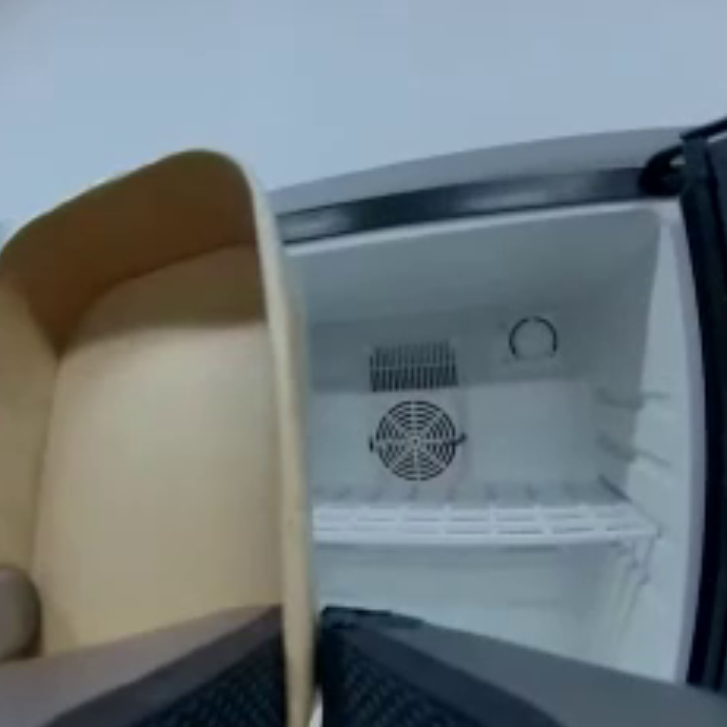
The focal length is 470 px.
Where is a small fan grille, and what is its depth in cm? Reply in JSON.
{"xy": [415, 440], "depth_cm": 46.7}
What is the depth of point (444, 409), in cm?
46.1
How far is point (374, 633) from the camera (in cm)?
8.8
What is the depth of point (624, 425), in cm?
31.9
